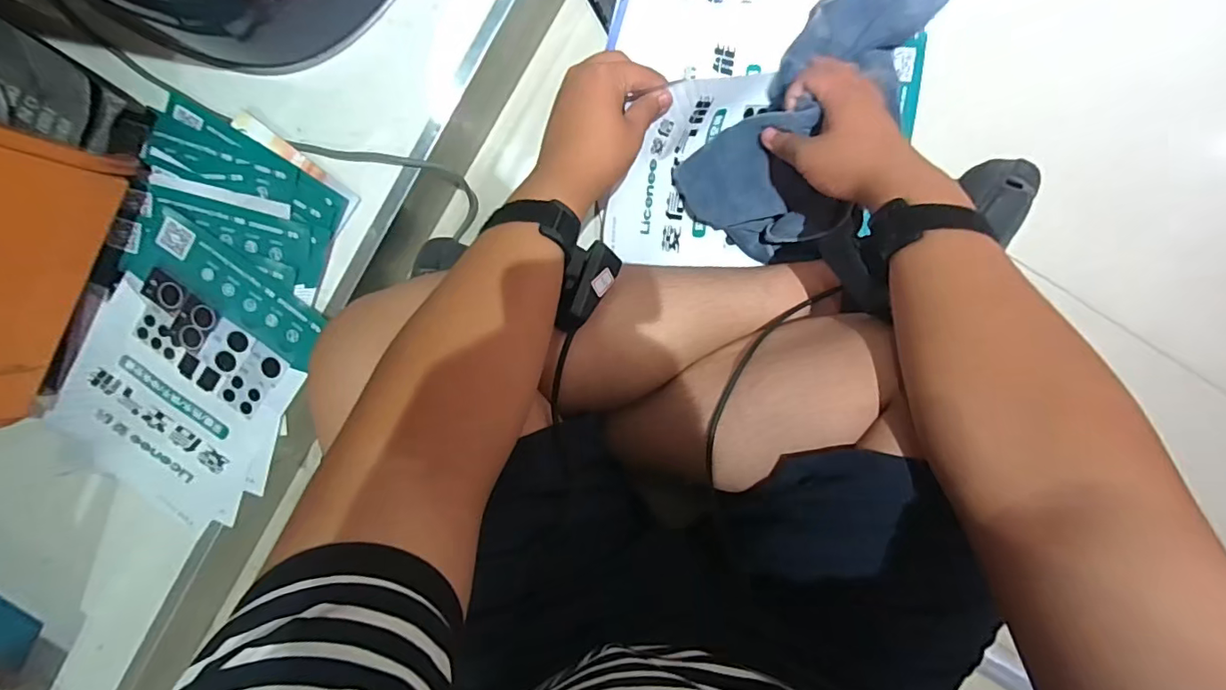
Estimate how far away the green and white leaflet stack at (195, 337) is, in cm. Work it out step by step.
Edges: (266, 144), (140, 493)
Real span ≈ 36.0 cm
Span in the image = √((266 − 140)² + (493 − 144)²) = 371 px
Focal length ≈ 520 px
Depth = focal length × real span ÷ span in the image = 520 × 36.0 ÷ 371 = 50.5 cm
